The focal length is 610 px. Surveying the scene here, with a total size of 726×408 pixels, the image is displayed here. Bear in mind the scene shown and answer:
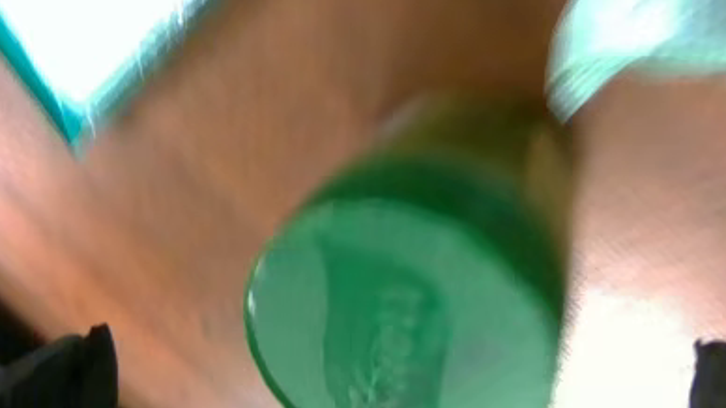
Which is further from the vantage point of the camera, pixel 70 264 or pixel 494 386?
pixel 70 264

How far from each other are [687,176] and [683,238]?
0.019 metres

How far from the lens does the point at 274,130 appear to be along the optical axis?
20.0 cm

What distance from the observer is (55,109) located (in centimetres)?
21.2

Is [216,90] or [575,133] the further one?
[216,90]

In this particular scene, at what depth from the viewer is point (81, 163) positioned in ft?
0.776

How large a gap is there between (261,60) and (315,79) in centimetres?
1.9

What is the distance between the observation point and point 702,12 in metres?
0.107

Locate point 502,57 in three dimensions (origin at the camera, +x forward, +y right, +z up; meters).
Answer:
(0.165, 0.039, 0.041)

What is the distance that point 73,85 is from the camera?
205 mm

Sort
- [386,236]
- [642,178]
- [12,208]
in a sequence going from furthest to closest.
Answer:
[12,208] → [642,178] → [386,236]

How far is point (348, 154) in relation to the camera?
19.5 cm

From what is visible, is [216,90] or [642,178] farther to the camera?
[216,90]

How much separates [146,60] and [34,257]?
0.404 ft

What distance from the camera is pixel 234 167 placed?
212mm

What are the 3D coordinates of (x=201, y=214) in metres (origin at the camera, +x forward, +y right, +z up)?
(0.226, -0.059, -0.003)

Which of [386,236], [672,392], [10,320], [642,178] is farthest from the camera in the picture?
[10,320]

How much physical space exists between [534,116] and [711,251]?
0.205 ft

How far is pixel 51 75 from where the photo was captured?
206mm

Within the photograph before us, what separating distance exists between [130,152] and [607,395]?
186 millimetres

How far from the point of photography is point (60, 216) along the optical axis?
0.829 feet

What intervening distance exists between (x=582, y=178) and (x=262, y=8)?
0.356 feet

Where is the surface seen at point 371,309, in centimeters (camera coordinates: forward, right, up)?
(11.9, 0.2, -2.0)
